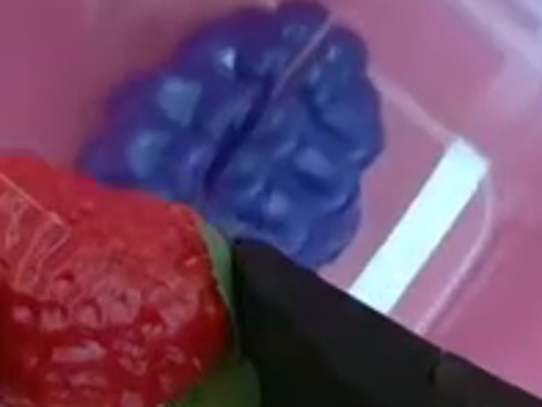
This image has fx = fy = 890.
**Question:** What depth would a depth sensor at the camera report for the red strawberry at (86, 290) in centimeters? Round it. Number only.
**Answer:** 9

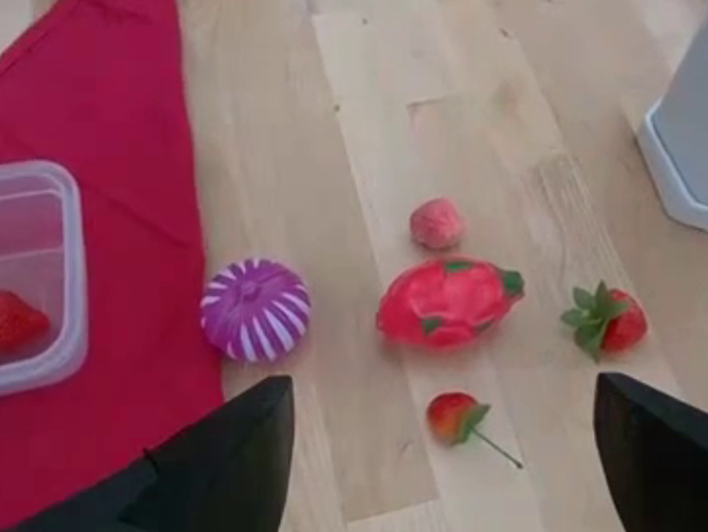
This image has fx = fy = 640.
**Question:** What depth would a depth sensor at the camera report for pixel (257, 244) in centimeters? Round it. Number only.
**Answer:** 38

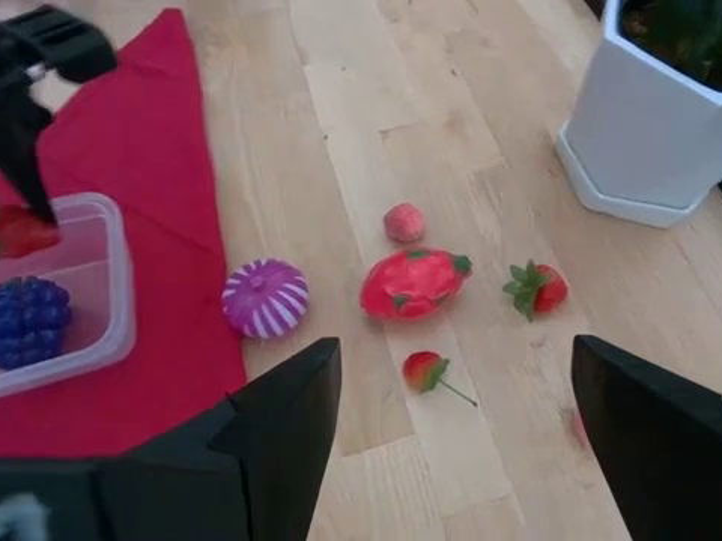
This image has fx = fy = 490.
**Question:** What depth would a depth sensor at the camera report for pixel (450, 199) in centimeters? Round it. Number only.
**Answer:** 39

